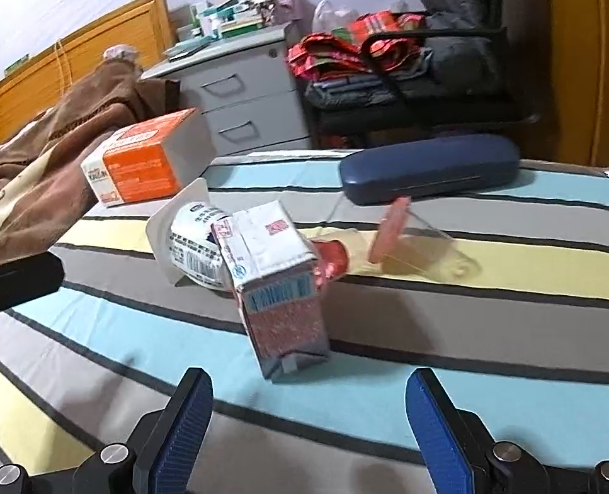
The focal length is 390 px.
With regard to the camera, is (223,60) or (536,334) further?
(223,60)

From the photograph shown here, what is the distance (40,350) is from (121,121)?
71.1 centimetres

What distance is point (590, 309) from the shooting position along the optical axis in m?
0.170

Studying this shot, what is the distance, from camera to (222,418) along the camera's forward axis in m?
0.175

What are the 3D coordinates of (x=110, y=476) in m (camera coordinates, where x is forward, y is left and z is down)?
(0.060, 0.039, 0.045)

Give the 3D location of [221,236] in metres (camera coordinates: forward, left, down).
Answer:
(0.171, 0.037, -0.005)

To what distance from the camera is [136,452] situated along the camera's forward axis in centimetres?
7.0

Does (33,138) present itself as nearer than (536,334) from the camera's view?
No

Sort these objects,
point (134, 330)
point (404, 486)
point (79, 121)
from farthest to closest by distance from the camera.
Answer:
point (79, 121) > point (134, 330) > point (404, 486)

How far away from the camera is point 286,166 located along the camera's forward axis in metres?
0.373

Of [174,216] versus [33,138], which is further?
[33,138]

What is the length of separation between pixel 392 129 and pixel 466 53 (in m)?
0.222

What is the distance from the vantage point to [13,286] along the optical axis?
0.121 m

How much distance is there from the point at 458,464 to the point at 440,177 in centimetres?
23.8

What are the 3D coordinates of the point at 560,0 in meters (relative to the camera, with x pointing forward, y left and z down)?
(0.514, -0.491, -0.494)

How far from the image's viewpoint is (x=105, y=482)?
0.058m

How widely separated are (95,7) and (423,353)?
1584mm

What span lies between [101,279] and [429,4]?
3.024 feet

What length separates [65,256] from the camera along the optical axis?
35.2 cm

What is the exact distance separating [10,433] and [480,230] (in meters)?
0.354

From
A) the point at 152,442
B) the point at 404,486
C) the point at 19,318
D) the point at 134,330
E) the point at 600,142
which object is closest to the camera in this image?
the point at 152,442

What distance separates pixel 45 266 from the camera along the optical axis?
0.137m

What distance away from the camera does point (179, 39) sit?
1.163m
